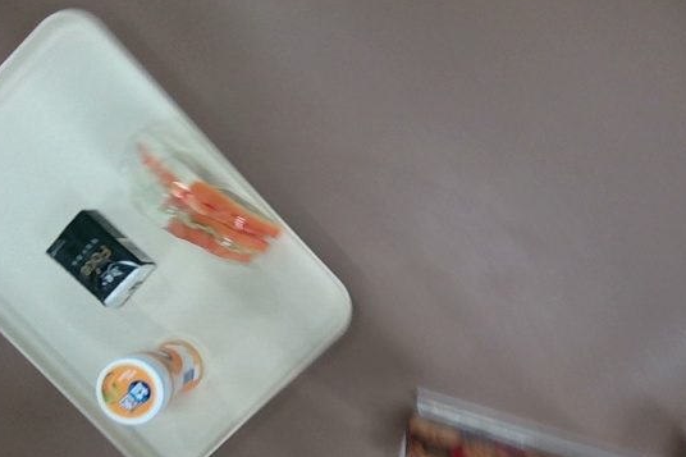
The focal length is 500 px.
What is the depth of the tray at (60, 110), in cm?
48.2
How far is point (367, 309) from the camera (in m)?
0.462
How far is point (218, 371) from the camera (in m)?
0.467
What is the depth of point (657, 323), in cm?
46.1
